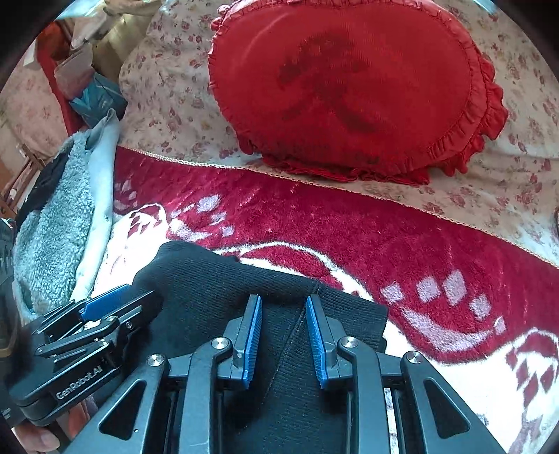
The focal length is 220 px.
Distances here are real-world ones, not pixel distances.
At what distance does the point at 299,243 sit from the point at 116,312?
0.513ft

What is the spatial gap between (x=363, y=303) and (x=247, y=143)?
1.024 feet

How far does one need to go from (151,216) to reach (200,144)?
0.23 meters

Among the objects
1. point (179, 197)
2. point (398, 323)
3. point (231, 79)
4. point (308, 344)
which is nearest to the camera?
point (308, 344)

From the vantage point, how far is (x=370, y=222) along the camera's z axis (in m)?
0.19

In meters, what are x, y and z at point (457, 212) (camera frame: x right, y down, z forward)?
(0.216, -0.042, 0.197)

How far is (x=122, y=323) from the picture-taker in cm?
10.2

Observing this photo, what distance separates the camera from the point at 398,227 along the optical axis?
0.578 feet

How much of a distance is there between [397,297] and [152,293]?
183mm

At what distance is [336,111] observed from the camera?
0.20 metres

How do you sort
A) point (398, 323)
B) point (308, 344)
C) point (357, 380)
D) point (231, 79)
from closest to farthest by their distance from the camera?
point (357, 380), point (308, 344), point (398, 323), point (231, 79)

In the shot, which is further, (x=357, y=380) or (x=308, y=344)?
(x=308, y=344)

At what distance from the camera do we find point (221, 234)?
0.707 ft

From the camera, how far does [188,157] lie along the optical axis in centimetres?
41.8

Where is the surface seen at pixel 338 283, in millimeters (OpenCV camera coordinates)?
(44, 28, 160)

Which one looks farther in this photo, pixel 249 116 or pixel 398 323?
pixel 249 116

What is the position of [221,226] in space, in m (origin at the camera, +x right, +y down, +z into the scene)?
(-0.063, -0.021, 0.222)

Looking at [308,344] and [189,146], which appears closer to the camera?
[308,344]

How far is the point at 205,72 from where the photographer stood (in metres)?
0.33

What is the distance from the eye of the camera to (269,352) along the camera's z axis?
0.11 metres

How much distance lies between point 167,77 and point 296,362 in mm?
639

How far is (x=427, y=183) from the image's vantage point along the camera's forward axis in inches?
9.54

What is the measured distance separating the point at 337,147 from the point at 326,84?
8.0 centimetres
